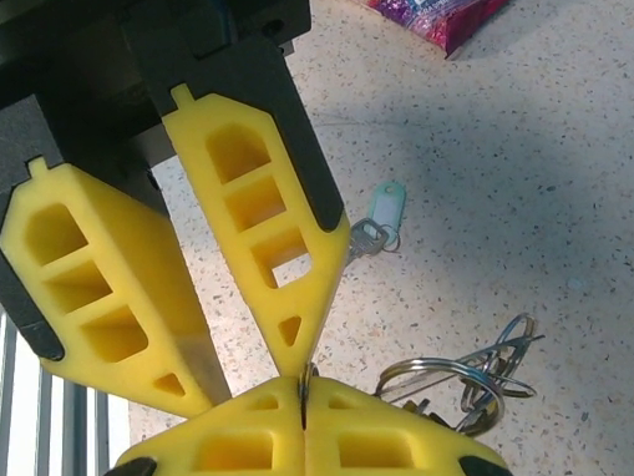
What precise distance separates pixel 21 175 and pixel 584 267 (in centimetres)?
29.4

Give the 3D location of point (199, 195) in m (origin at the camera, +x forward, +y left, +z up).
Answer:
(0.094, 0.023, 0.008)

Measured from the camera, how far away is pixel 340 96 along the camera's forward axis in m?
0.379

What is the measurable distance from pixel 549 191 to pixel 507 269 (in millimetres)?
61

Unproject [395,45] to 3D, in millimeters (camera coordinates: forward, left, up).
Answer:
(391, -63, 155)

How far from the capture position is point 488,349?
27.3 centimetres

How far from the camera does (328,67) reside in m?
0.394

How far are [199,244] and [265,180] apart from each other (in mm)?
260

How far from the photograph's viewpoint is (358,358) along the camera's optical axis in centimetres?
29.2

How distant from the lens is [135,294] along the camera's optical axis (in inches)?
3.73

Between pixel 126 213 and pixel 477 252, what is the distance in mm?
244

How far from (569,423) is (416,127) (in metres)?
0.208

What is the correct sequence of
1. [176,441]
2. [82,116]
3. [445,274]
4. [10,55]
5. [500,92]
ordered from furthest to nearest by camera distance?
[500,92]
[445,274]
[82,116]
[10,55]
[176,441]

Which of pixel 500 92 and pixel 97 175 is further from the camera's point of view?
pixel 500 92

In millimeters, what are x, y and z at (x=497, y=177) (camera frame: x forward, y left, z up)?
(325, -119, 40)

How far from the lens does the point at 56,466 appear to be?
0.978 feet

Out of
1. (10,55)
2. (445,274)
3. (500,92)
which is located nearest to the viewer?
(10,55)

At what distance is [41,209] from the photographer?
0.091 meters

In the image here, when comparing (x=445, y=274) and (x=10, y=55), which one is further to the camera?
(x=445, y=274)

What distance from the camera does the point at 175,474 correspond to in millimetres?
60

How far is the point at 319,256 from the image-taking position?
3.89 inches

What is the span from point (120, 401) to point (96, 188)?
258 mm

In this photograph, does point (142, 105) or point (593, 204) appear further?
point (593, 204)
